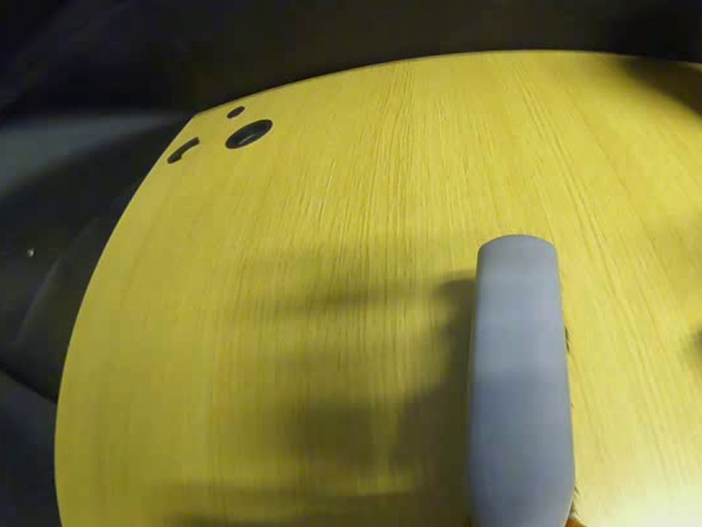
Am I right that the yellow wooden desktop located at (278, 382) is closer to the camera than the small broom located at (518, 368), or not?
1) No
2) Yes
1) No

How far is the point at (449, 339) from me, looking through this camera?
1) 11 cm
2) 20 cm
2) 20 cm

how far the point at (609, 332) from the yellow wooden desktop located at (278, 382)
1) 18 cm
2) 11 cm
1) 18 cm

Tell me: the point at (298, 342) or the point at (290, 229), which is nearer the camera?
1) the point at (290, 229)
2) the point at (298, 342)
2) the point at (298, 342)

Judge whether the point at (609, 332) lies more than 10 cm away from the camera.
1) No
2) Yes
2) Yes

